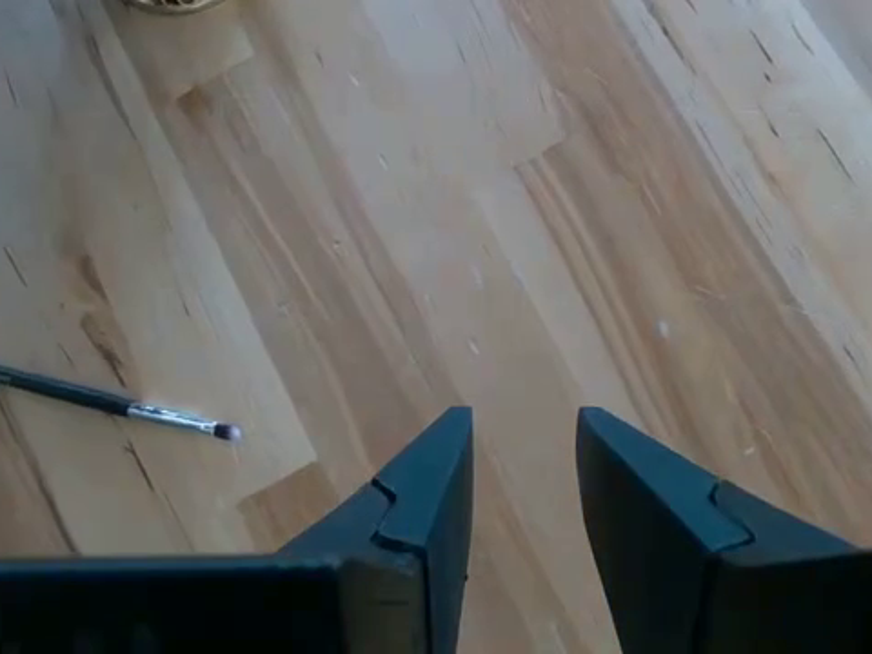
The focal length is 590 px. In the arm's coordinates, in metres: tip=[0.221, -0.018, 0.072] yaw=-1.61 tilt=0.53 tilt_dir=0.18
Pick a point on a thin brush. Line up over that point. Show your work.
Thin brush: pixel (64, 391)
Going straight down, the gripper lands at: (544, 426)
Error right in the image ≈ -0.169 m
Error up in the image ≈ 0.010 m
Image right, in the arm's axes = (cos(yaw), sin(yaw)) = (cos(-1.61), sin(-1.61)) = (-0.039, -0.999)
Image up, in the arm's axes = (-sin(yaw), cos(yaw)) = (0.999, -0.039)
Move = error right × image right + error up × image up = -0.169 × (-0.039, -0.999) + 0.010 × (0.999, -0.039) = (0.017, 0.168) m
Goal = tip + move = (0.221, -0.018) + (0.017, 0.168) = (0.238, 0.150) m
Distance to move = √(0.017² + 0.168²) = 0.169 m
Lined up to begin with (within 0.02 m)? 0.169 ≥ 0.02, so no
